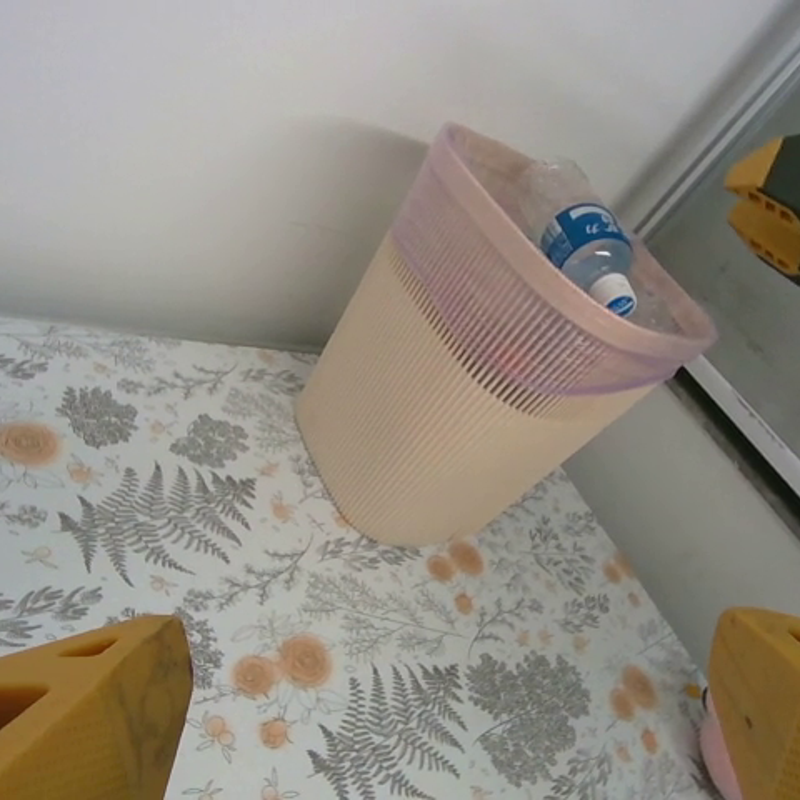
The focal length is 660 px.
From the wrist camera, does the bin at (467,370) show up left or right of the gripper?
right
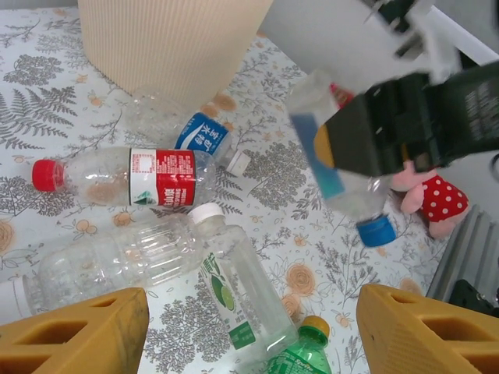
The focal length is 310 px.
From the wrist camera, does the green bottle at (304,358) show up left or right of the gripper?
right
